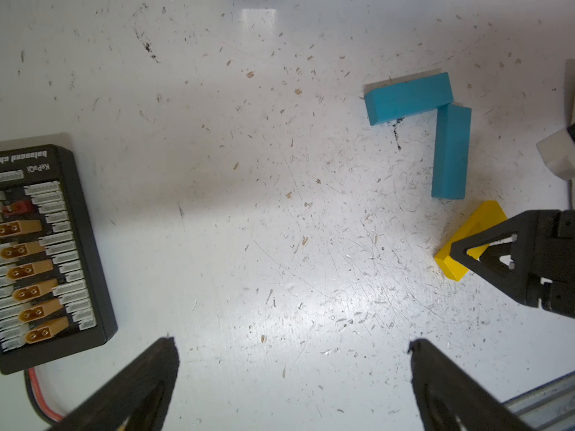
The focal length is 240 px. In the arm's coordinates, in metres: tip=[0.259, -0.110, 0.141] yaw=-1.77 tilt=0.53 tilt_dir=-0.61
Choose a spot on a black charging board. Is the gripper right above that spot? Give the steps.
Black charging board: pixel (19, 211)
Where the gripper would land: (260, 274)
Gap right in the picture ≈ -0.171 m
Gap up in the picture ≈ 0.054 m
Picture right, in the arm's axes = (cos(yaw), sin(yaw)) = (cos(-1.77), sin(-1.77)) = (-0.198, -0.980)
Picture up, in the arm's axes = (-sin(yaw), cos(yaw)) = (0.980, -0.198)
Move = gap right × picture right + gap up × picture up = -0.171 × (-0.198, -0.980) + 0.054 × (0.980, -0.198) = (0.087, 0.157) m
Goal = tip + move = (0.259, -0.110) + (0.087, 0.157) = (0.346, 0.047) m
Length of the move = √(0.087² + 0.157²) = 0.179 m
Lined up (within 0.02 m)? 0.179 ≥ 0.02, so no
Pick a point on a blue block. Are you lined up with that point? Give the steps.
Blue block: pixel (398, 101)
Where the gripper would land: (260, 274)
Gap right in the picture ≈ 0.131 m
Gap up in the picture ≈ 0.155 m
Picture right, in the arm's axes = (cos(yaw), sin(yaw)) = (cos(-1.77), sin(-1.77)) = (-0.198, -0.980)
Picture up, in the arm's axes = (-sin(yaw), cos(yaw)) = (0.980, -0.198)
Move = gap right × picture right + gap up × picture up = 0.131 × (-0.198, -0.980) + 0.155 × (0.980, -0.198) = (0.126, -0.159) m
Goal = tip + move = (0.259, -0.110) + (0.126, -0.159) = (0.385, -0.269) m
Length of the move = √(0.126² + (-0.159)²) = 0.203 m
Lined up (within 0.02 m)? 0.203 ≥ 0.02, so no
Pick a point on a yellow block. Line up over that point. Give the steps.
Yellow block: pixel (453, 271)
Where the gripper would land: (260, 274)
Gap right in the picture ≈ 0.202 m
Gap up in the picture ≈ -0.005 m
Picture right, in the arm's axes = (cos(yaw), sin(yaw)) = (cos(-1.77), sin(-1.77)) = (-0.198, -0.980)
Picture up, in the arm's axes = (-sin(yaw), cos(yaw)) = (0.980, -0.198)
Move = gap right × picture right + gap up × picture up = 0.202 × (-0.198, -0.980) + (-0.005) × (0.980, -0.198) = (-0.045, -0.197) m
Goal = tip + move = (0.259, -0.110) + (-0.045, -0.197) = (0.214, -0.307) m
Length of the move = √((-0.045)² + (-0.197)²) = 0.202 m
Lined up already (within 0.02 m)? 0.202 ≥ 0.02, so no
